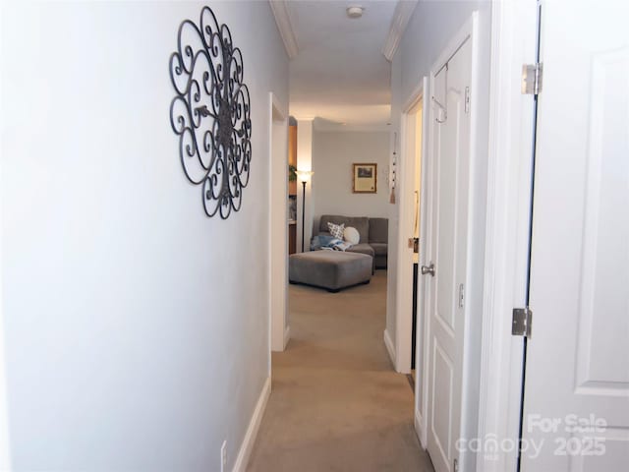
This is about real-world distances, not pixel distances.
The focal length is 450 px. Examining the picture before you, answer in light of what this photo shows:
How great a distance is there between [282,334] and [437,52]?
2.59 metres

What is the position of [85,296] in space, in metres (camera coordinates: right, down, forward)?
(-0.41, 0.11, 0.81)

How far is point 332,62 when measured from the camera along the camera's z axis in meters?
4.29

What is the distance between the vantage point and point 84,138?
2.63ft

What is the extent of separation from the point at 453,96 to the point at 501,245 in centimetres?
80

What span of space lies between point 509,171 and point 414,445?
1715 millimetres

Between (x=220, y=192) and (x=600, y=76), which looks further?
(x=220, y=192)

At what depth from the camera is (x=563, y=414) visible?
1.35 meters

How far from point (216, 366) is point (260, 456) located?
87 cm

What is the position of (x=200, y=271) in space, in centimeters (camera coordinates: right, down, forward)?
(-38, 12, 150)

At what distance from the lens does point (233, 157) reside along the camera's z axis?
1846 millimetres

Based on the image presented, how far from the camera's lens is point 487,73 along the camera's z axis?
1479mm

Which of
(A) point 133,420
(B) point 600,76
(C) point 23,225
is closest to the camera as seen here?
(C) point 23,225

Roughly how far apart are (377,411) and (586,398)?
1686mm

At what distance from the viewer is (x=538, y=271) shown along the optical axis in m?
1.33

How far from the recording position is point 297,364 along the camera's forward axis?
3623 millimetres

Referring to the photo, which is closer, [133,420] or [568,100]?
[133,420]

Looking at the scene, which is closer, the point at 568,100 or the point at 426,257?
the point at 568,100

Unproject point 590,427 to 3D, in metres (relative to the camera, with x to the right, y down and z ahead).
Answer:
(0.81, 0.56, 1.34)

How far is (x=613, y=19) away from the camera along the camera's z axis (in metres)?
1.25

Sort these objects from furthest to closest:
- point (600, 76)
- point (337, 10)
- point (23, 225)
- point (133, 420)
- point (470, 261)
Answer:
point (337, 10) → point (470, 261) → point (600, 76) → point (133, 420) → point (23, 225)

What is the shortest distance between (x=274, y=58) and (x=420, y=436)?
2.52m

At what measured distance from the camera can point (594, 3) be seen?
1.25m
